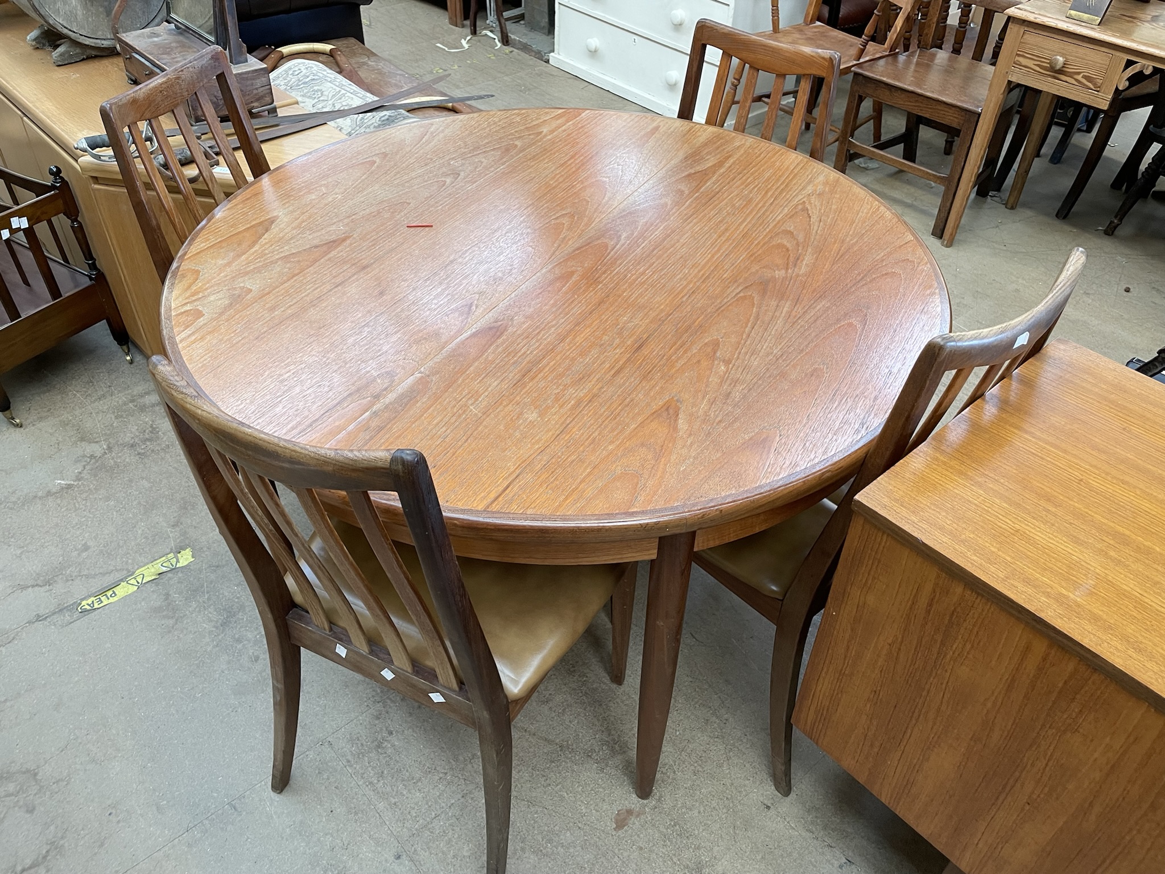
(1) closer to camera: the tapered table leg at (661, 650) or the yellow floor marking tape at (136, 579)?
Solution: the tapered table leg
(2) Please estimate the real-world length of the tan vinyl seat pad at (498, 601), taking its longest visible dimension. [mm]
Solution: roughly 466 millimetres
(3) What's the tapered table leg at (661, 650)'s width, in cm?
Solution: roughly 5.0 centimetres
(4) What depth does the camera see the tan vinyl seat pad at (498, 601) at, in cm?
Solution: roughly 164.3 centimetres
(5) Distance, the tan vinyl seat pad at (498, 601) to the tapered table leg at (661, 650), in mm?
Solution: roughly 260 millimetres
